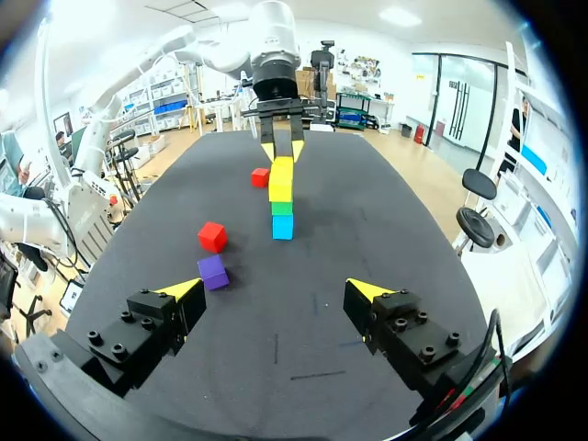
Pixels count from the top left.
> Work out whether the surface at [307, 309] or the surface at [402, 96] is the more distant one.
the surface at [402, 96]
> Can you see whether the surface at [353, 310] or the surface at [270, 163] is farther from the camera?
the surface at [270, 163]
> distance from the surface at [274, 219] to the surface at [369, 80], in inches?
188.8 inches
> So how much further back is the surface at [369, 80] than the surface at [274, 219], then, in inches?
120.6 inches
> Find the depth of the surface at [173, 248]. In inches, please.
10.8 inches
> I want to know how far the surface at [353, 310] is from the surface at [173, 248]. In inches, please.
11.1 inches
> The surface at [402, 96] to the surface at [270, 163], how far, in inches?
198.9 inches
